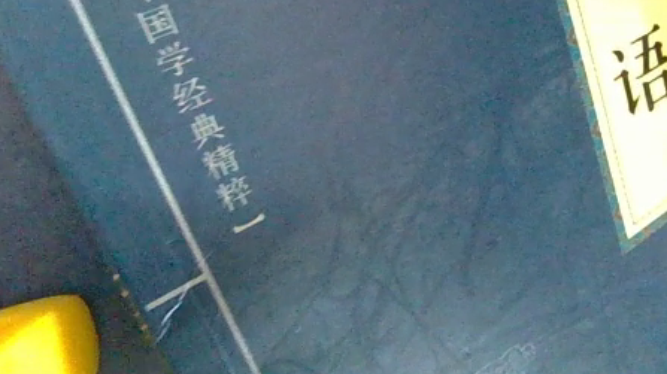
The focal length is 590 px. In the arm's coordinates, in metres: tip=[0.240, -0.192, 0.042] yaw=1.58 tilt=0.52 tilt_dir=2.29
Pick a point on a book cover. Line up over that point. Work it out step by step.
Book cover: at (345, 122)
Where the gripper would land: (368, 304)
Gap right in the image: about -0.004 m
Gap up in the image: about 0.032 m
Image right, in the arm's axes = (cos(yaw), sin(yaw)) = (cos(1.58), sin(1.58)) = (-0.009, 1.000)
Image up, in the arm's axes = (-sin(yaw), cos(yaw)) = (-1.000, -0.009)
Move = gap right * image right + gap up * image up = -0.004 * (-0.009, 1.000) + 0.032 * (-1.000, -0.009) = (-0.032, -0.004) m
Goal = tip + move = (0.240, -0.192) + (-0.032, -0.004) = (0.208, -0.196) m
Length of the move = sqrt((-0.032)^2 + (-0.004)^2) = 0.032 m
Already lined up (within 0.02 m)? 0.032 >= 0.02, so no
